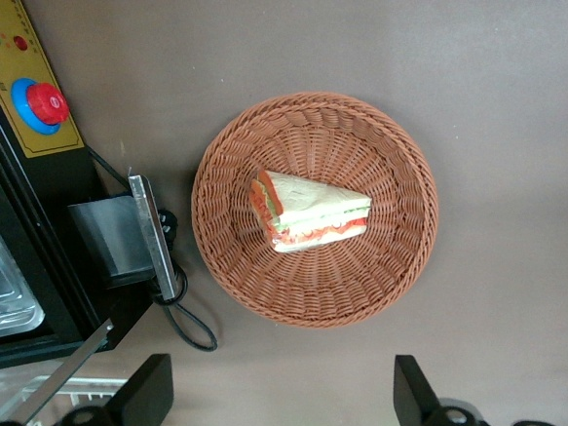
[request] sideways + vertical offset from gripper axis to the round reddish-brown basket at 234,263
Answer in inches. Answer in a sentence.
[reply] Aligning the claw with the round reddish-brown basket at 234,263 in the end effector's frame takes 3.6 inches left and 1.4 inches down.
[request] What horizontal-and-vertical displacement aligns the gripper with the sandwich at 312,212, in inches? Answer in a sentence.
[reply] Move 0.4 inches right and 1.6 inches up to align with the sandwich at 312,212.
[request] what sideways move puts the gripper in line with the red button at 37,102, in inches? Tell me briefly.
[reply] Looks like 10.6 inches left.
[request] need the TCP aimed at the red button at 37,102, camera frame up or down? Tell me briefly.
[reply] Up, toward the red button at 37,102.
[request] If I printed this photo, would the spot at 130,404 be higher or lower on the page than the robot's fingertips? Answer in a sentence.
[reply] In the photo, the spot at 130,404 appears lower than the robot's fingertips.
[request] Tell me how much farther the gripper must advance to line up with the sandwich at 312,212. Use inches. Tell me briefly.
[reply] 9.3 inches along the approach axis.
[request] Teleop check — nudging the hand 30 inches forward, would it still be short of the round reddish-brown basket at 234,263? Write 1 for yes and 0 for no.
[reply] 0
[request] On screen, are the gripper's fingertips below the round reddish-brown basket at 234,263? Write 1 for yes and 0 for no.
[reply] 1.
